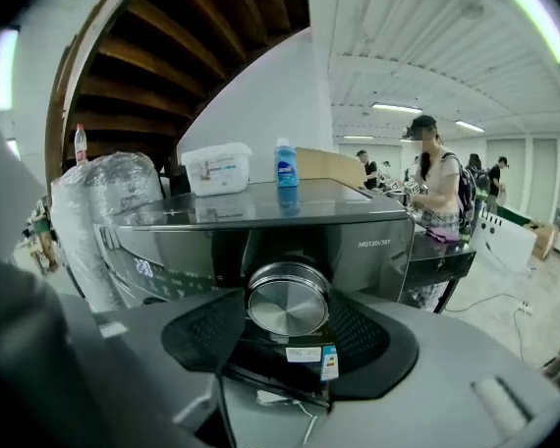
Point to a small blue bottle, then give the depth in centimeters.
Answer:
(287,163), 31.8 centimeters

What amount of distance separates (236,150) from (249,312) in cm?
29.6

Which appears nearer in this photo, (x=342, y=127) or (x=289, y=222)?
(x=289, y=222)

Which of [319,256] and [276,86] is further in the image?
[276,86]

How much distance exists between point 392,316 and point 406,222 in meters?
0.074

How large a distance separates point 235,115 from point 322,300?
5.822 ft

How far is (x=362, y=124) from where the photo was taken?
3909 millimetres

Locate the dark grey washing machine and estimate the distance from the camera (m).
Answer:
(377, 263), 0.096 m

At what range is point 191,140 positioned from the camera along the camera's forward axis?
1468 millimetres

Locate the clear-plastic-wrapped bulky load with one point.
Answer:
(107, 208)

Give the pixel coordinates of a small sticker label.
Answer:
(312, 358)

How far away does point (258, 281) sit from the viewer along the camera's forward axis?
0.311 ft

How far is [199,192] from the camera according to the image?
32.8 centimetres

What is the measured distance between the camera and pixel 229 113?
130.7 centimetres

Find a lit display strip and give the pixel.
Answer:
(143,264)

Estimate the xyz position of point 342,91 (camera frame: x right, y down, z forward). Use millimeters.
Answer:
(1284, -2809, 2318)

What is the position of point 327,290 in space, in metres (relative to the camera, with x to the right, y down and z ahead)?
(0.032, 0.045, 0.093)

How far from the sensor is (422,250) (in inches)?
18.50

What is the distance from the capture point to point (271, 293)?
0.092 metres

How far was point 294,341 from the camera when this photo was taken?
130 mm

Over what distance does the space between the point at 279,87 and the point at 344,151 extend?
15.203ft

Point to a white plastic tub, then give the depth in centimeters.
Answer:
(215,169), 30.3 centimeters
